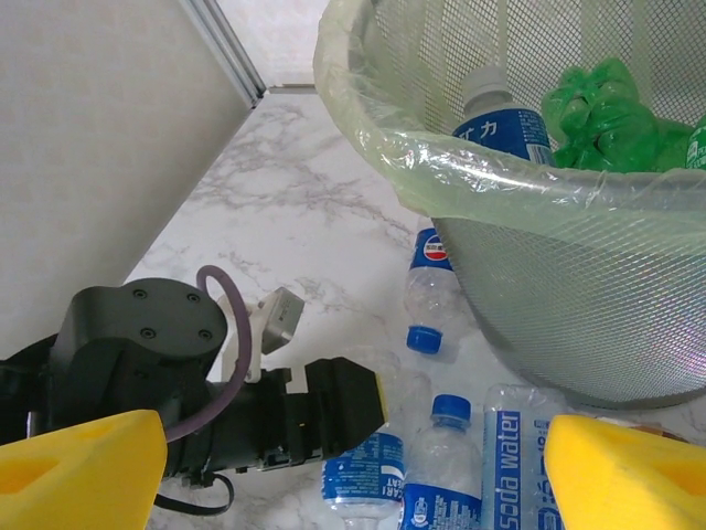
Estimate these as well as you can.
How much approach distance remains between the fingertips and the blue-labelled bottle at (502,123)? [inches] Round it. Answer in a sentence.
Along the tool axis, the blue-labelled bottle at (502,123) sits beyond the tool tip by 8 inches.
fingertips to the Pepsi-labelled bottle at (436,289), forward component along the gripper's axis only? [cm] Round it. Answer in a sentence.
Only counting the approach direction, the Pepsi-labelled bottle at (436,289) is forward of the fingertip plane by 29 centimetres.
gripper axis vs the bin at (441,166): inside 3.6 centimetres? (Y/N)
N
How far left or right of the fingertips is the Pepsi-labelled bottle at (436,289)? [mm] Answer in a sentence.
To line the gripper up with the Pepsi-labelled bottle at (436,289), it needs to move 73 millimetres to the right.
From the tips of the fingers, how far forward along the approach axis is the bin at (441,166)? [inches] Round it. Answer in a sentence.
To be level with the bin at (441,166), the gripper must still advance 3 inches.
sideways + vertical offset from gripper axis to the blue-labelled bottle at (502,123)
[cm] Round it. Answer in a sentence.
To center the blue-labelled bottle at (502,123) on the tool axis, the gripper moves 9 centimetres to the right and 4 centimetres up.
